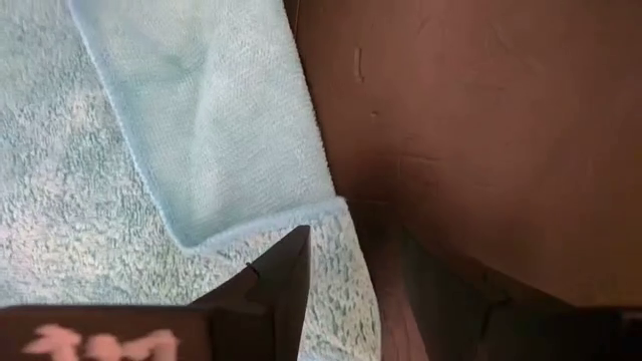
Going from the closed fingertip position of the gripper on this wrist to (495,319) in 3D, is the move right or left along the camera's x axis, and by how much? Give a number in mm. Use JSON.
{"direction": "right", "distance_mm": 20}

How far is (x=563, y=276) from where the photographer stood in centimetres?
12.2

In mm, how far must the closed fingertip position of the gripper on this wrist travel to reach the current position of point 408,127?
50

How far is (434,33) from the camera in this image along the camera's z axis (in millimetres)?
126

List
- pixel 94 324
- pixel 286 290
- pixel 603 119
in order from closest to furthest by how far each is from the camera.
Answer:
1. pixel 94 324
2. pixel 286 290
3. pixel 603 119

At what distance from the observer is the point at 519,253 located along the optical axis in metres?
0.12

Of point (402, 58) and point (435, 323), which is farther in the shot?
point (402, 58)

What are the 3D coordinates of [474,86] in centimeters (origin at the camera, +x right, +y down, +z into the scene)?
(5.9, -3.7, 12.4)

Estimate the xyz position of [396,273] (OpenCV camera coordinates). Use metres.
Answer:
(0.029, 0.035, 0.126)

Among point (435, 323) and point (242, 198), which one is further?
point (242, 198)

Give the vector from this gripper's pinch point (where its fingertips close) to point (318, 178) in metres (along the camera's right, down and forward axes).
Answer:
(-0.012, -0.020, 0.019)

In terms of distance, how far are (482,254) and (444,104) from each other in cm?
6.0

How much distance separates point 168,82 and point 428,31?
10.7cm

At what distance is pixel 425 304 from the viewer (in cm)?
8.4

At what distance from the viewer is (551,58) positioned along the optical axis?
120 millimetres

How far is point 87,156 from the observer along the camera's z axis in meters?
0.14

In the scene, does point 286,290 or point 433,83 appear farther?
point 433,83

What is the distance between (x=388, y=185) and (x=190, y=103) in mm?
87

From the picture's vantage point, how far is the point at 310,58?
0.434 feet

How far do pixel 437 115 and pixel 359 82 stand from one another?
0.110 feet

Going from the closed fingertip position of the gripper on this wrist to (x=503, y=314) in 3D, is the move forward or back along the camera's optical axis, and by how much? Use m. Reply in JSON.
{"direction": "back", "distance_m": 0.054}

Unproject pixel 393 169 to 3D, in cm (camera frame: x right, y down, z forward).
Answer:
(2.8, -0.5, 12.9)

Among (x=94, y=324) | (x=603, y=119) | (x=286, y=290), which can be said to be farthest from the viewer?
(x=603, y=119)

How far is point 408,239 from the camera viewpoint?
95 millimetres

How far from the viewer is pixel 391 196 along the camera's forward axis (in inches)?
5.07

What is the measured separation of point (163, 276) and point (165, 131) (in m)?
0.06
